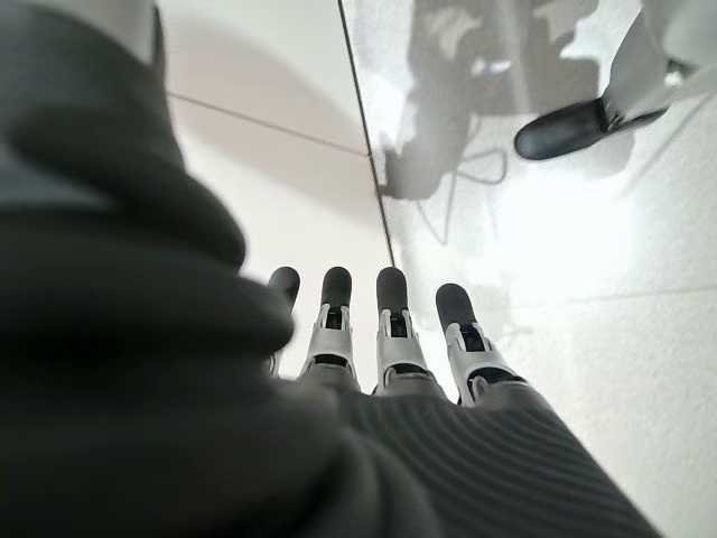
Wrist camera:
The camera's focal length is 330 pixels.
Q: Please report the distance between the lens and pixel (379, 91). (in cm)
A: The depth is 60.4 cm.
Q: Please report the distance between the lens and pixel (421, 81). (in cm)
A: The depth is 57.3 cm.
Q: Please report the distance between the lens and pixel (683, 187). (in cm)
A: The depth is 45.7 cm.
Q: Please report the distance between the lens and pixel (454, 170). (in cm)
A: The depth is 57.3 cm.
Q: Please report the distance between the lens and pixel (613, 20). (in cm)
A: The depth is 46.0 cm.
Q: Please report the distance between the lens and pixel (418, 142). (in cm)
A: The depth is 59.0 cm.
